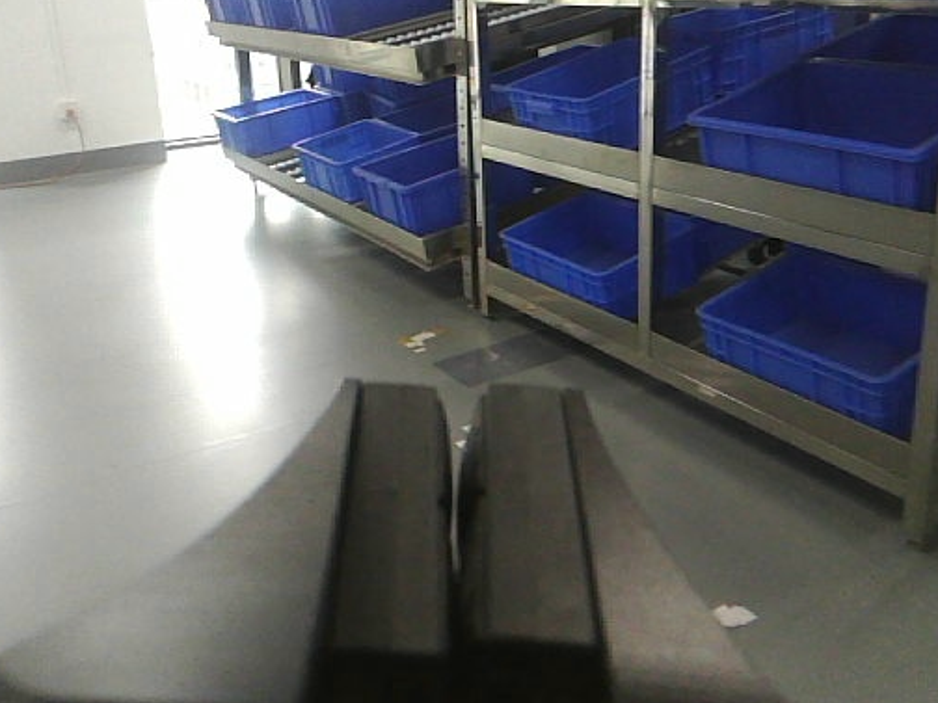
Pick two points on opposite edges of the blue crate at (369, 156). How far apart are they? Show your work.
True size ≈ 39.8 cm
Endpoints: (305, 179), (418, 140)
Size in the image = √((418 − 305)² + (179 − 140)²) = 120 px
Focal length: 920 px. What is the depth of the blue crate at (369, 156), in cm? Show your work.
Distance from the camera = focal length × true size / size in the image = 920 × 39.8 / 120 = 305.1 cm
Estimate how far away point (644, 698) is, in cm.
6.4
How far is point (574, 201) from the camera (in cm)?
240.2
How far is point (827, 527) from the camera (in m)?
1.626
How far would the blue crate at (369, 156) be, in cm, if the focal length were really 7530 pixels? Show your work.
Distance from the camera = focal length × true size / size in the image = 7530 × 39.8 / 120 = 2497.4 cm
